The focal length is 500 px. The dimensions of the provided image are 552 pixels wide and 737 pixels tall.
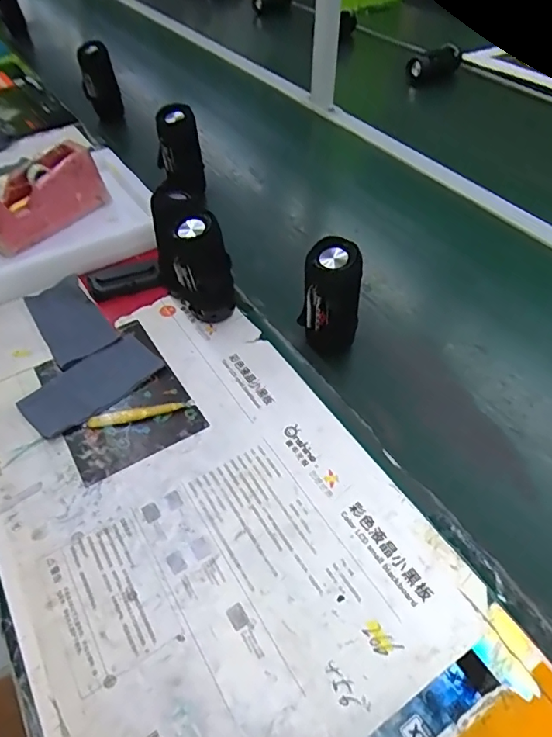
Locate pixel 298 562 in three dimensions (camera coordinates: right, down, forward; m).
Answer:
(0.022, 0.183, 0.475)

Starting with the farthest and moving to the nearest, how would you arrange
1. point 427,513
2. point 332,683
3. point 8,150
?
point 8,150
point 427,513
point 332,683

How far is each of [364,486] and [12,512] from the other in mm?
362

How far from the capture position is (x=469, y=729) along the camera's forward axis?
1.256ft

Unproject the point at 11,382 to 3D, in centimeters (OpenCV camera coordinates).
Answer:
(-33.1, 1.7, 62.6)

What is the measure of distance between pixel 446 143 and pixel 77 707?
1.564 metres

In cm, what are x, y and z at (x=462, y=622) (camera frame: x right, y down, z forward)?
(16.2, 22.0, 43.5)

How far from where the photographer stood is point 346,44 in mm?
1692

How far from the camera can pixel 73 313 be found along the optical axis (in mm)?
694

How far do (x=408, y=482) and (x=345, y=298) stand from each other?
22.8 centimetres

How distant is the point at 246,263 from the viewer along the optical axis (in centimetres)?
110.3

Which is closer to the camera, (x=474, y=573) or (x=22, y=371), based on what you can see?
(x=474, y=573)

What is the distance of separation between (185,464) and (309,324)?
0.780ft

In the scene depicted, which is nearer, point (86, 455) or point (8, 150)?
point (86, 455)

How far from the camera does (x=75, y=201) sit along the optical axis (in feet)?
2.688

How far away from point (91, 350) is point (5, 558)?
271 mm

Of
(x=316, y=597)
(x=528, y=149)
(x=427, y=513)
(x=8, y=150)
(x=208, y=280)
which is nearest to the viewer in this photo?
(x=316, y=597)

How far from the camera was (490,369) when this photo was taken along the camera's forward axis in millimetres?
659

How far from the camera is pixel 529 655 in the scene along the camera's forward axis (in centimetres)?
41.9

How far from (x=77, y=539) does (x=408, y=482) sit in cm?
33.8

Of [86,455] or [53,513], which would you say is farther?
[86,455]

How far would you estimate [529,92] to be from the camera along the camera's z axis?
54.54 inches

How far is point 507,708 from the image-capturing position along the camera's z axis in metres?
0.392
